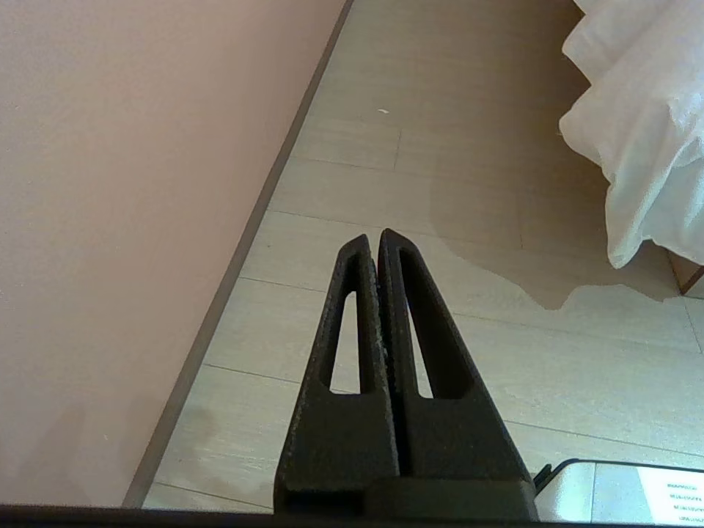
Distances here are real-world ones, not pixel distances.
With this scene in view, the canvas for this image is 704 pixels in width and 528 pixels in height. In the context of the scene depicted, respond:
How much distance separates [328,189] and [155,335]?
0.586 meters

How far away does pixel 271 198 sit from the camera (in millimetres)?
1072

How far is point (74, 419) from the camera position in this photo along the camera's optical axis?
472mm

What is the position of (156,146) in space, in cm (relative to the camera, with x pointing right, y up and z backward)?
(-23.0, 13.9, -55.5)

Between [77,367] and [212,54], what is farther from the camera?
[212,54]

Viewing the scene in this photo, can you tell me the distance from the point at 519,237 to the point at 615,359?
1.025ft

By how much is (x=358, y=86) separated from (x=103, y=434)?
1.174m

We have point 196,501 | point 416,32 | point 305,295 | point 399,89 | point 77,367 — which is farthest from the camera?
point 416,32

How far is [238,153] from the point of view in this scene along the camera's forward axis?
842mm

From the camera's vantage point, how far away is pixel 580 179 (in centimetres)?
118.4

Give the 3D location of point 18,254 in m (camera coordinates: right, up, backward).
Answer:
(-0.264, 0.008, -0.366)

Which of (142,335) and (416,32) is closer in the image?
(142,335)

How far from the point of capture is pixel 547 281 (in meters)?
0.962

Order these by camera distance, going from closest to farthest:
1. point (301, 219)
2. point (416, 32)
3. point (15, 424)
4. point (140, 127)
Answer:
1. point (15, 424)
2. point (140, 127)
3. point (301, 219)
4. point (416, 32)

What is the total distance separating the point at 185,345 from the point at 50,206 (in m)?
0.378

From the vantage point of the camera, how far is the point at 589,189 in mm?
1160

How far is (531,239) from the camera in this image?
3.398 feet

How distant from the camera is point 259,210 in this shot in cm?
100.3

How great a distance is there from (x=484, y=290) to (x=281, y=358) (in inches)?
16.23

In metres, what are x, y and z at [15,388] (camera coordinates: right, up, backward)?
(-0.281, -0.104, -0.384)

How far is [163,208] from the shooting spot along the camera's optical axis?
595 mm

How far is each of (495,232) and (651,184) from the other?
1.377 ft

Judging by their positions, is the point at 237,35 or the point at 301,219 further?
the point at 301,219
